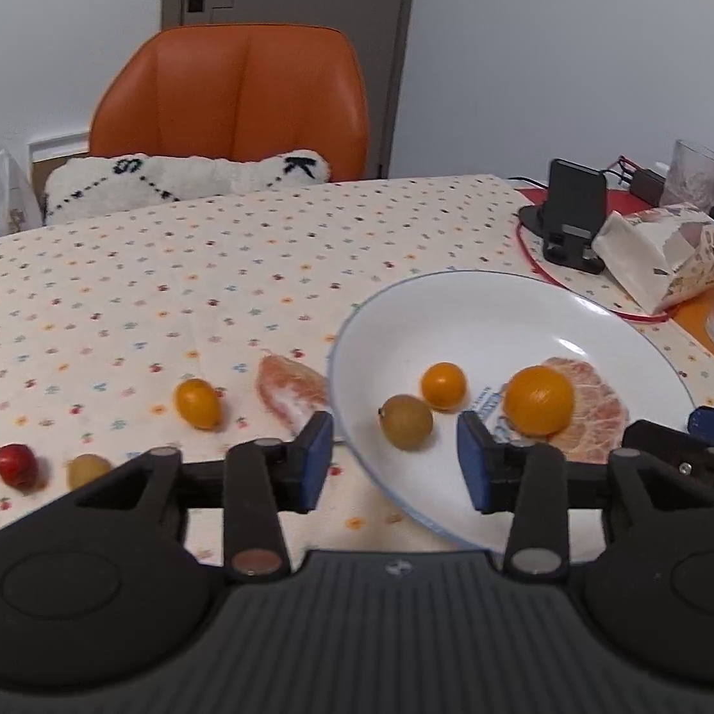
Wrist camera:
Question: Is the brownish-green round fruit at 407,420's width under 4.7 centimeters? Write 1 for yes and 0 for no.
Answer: 1

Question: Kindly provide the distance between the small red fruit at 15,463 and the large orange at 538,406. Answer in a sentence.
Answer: Measured point to point, the small red fruit at 15,463 and the large orange at 538,406 are 26.5 centimeters apart.

